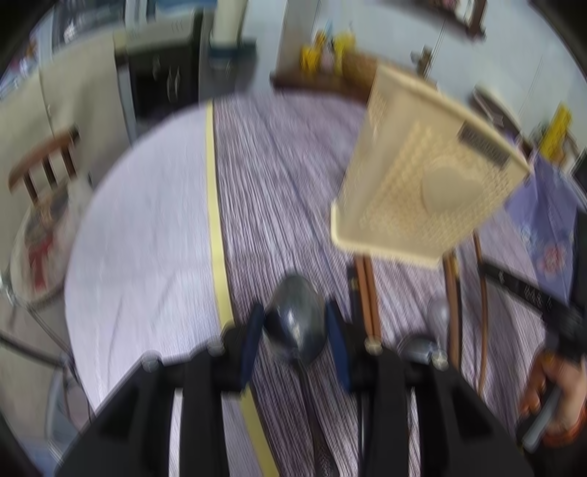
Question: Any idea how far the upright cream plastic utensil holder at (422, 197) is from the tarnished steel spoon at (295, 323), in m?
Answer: 0.125 meters or so.

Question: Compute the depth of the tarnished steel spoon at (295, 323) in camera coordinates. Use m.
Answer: 0.107 meters, roughly.

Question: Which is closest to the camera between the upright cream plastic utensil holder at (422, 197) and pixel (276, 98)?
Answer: The upright cream plastic utensil holder at (422, 197).

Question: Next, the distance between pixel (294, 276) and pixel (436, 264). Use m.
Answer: Around 0.178 meters.

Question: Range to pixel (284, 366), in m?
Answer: It's roughly 0.140 meters from the lens.

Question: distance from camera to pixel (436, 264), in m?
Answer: Its depth is about 0.213 meters.

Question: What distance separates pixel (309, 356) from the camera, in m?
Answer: I'd say 0.101 meters.

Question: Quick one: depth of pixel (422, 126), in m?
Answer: Roughly 0.100 meters.

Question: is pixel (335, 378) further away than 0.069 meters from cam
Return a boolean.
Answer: true

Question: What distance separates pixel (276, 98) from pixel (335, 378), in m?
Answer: Just about 0.504 meters.

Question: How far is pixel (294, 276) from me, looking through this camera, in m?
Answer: Close to 0.127 meters.

